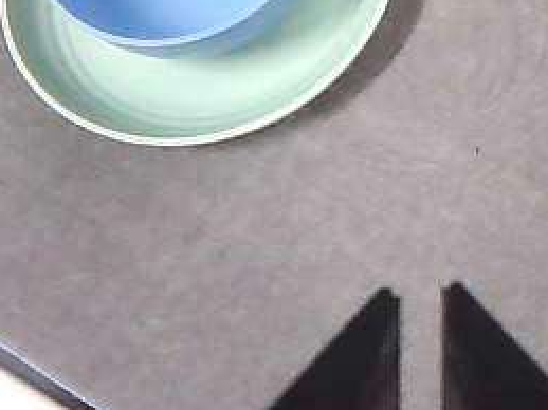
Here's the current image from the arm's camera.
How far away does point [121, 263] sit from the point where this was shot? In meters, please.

Depth: 0.459 m.

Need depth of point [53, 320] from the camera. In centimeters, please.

Roughly 45.9 cm.

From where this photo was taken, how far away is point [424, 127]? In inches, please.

Depth: 17.2 in.

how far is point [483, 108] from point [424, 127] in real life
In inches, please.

I'd say 1.1 in.

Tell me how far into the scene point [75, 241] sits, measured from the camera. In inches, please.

It's about 18.4 in away.

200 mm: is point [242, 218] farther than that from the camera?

yes

